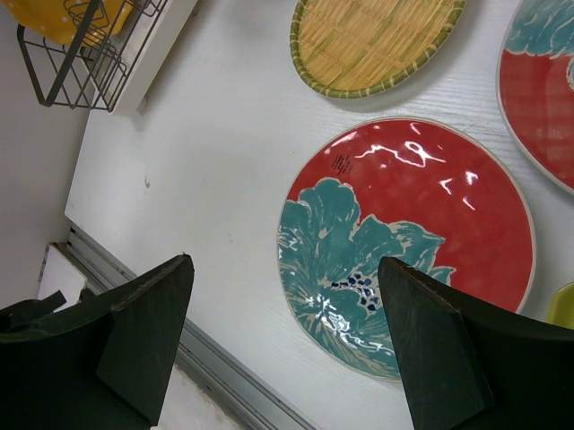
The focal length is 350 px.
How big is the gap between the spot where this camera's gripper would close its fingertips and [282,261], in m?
0.20

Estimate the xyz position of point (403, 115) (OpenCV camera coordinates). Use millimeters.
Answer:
(106, -88, 313)

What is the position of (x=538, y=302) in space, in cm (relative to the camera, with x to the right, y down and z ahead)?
(17.4, 6.1, 23.9)

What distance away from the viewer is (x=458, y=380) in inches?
3.12

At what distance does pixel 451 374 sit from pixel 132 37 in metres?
0.62

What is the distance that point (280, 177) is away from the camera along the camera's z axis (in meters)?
0.39

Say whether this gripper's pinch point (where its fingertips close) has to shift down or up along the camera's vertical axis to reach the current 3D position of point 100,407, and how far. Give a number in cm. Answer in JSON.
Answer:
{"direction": "down", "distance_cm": 2.3}

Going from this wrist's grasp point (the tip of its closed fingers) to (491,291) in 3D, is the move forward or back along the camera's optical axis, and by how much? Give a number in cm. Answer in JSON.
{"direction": "forward", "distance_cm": 9.4}

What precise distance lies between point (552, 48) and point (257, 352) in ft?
1.20

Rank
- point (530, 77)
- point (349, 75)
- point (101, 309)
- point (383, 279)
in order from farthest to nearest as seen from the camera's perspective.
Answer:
point (349, 75) > point (530, 77) > point (383, 279) > point (101, 309)

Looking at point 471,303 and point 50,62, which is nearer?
point 471,303

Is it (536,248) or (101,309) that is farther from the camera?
(536,248)

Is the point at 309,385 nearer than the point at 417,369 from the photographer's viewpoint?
No

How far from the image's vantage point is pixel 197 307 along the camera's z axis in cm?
44.9

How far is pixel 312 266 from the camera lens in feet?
1.11

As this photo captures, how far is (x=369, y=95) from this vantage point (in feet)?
1.03

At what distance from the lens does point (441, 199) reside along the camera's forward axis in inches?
10.85

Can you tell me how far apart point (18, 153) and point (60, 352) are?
77.9 cm

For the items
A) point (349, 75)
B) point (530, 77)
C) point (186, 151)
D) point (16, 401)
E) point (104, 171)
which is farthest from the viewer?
point (104, 171)

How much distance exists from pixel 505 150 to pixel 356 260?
5.70 inches

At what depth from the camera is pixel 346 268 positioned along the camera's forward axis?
1.052 feet

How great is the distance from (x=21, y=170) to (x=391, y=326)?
0.79 meters

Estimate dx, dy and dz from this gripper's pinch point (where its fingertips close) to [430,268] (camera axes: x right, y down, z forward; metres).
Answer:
(0.116, 0.022, 0.128)

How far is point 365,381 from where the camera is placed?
1.003 feet

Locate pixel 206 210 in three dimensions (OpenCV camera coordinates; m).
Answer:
(-0.100, -0.003, 0.460)

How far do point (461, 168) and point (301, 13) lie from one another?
0.792ft

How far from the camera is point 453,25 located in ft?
0.90
